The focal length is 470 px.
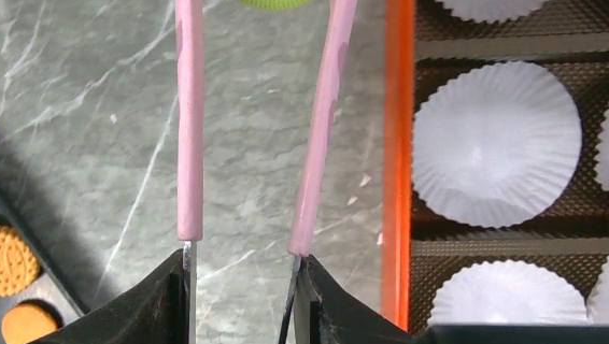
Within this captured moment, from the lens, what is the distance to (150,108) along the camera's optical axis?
29.2 cm

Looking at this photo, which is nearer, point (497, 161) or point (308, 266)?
point (308, 266)

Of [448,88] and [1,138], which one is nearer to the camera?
[448,88]

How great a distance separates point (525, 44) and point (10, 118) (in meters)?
0.31

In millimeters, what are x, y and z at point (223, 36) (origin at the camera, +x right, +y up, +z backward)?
(-50, 82, -286)

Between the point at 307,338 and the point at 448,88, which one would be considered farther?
the point at 448,88

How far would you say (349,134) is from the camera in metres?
0.29

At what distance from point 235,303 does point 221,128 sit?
11.9 cm

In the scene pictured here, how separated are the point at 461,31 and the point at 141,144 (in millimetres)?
201

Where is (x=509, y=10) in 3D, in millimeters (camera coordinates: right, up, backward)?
(105, 83, -256)

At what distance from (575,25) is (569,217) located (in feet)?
0.35

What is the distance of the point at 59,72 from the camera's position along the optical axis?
0.29 m

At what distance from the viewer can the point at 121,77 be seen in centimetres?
28.9

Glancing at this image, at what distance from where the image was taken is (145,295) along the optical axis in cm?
9.9

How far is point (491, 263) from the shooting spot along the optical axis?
0.29 metres

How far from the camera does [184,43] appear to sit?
0.12m

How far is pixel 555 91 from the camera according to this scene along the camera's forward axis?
0.884 feet
